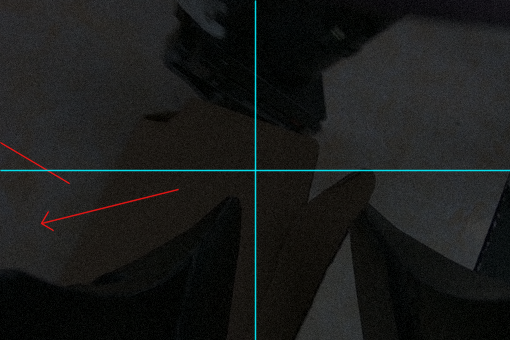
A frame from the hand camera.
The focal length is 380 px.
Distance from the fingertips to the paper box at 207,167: 3 inches.
